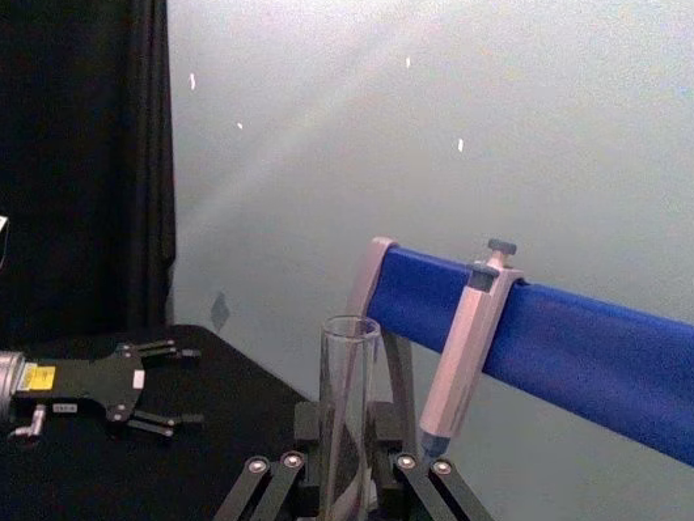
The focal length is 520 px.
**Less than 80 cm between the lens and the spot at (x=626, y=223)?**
Yes

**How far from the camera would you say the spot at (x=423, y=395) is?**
Around 55.9 cm

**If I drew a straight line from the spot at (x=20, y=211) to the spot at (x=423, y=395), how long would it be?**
Around 79.4 cm

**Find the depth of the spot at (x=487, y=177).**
Around 49.0 cm

